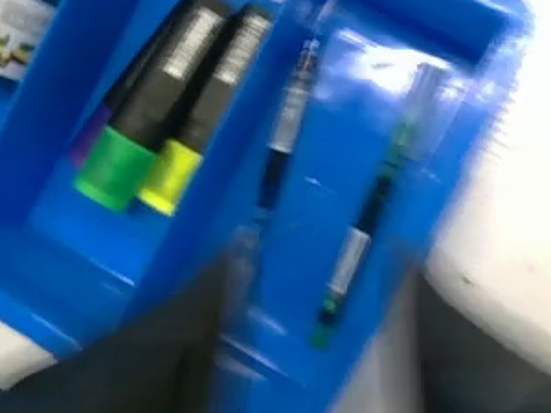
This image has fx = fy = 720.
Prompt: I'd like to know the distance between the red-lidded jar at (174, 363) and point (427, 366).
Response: Not visible.

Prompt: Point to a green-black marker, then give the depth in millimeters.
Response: (146, 114), 326 millimeters

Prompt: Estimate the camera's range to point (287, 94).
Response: ~343 millimeters.

